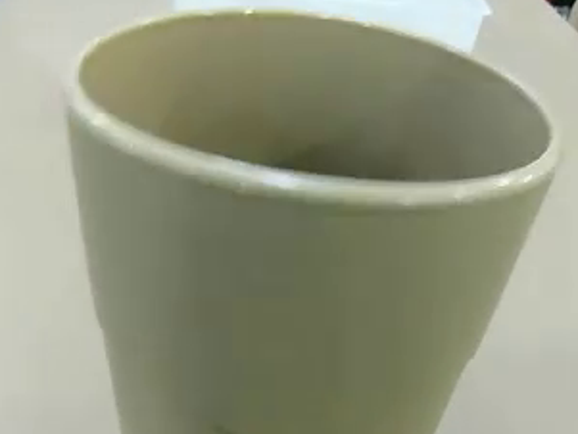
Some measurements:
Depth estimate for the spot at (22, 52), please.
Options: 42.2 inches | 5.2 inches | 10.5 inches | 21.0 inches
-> 21.0 inches
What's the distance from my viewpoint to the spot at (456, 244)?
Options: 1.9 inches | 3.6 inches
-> 3.6 inches
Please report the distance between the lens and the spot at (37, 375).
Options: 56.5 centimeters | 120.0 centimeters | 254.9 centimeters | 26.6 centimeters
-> 26.6 centimeters
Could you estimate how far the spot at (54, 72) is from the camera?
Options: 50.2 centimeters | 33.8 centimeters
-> 50.2 centimeters
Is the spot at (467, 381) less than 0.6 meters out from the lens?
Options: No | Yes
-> Yes
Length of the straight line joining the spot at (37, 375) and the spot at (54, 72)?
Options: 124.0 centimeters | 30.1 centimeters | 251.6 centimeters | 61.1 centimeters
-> 30.1 centimeters
